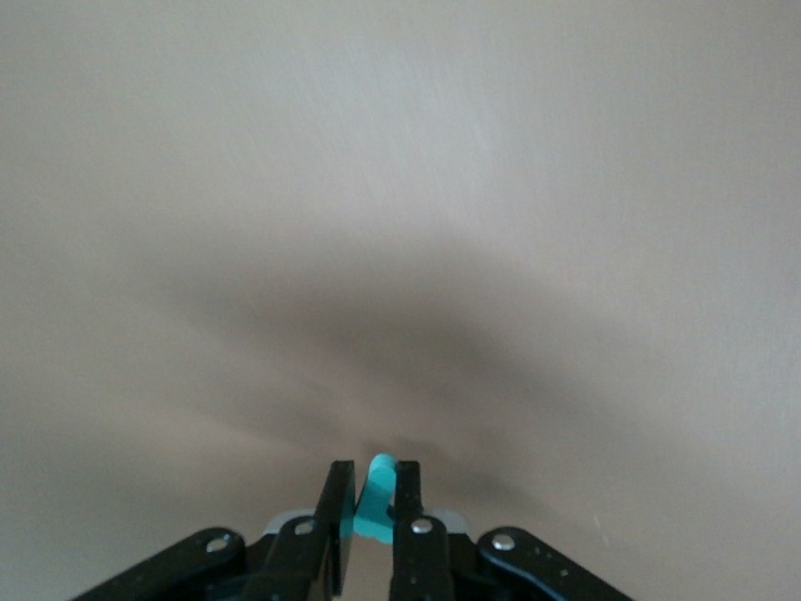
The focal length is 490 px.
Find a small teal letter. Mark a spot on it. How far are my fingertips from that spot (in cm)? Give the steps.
Where the fingertips would meet: at (373, 489), depth ≈ 16.4 cm
Small teal letter: at (377, 501), depth ≈ 15.3 cm
Ahead = object depth − fingertip depth = 15.3 − 16.4 = -1.1 cm
Right of the fingertips ≈ 0.2 cm
Down from the fingertips ≈ 0.0 cm
Distance = √(ahead² + right² + down²) = √((-1.1)² + 0.2² + 0.0²) = 1.1 cm
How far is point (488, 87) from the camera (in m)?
0.169
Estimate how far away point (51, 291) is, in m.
0.183
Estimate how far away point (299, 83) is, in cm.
16.9
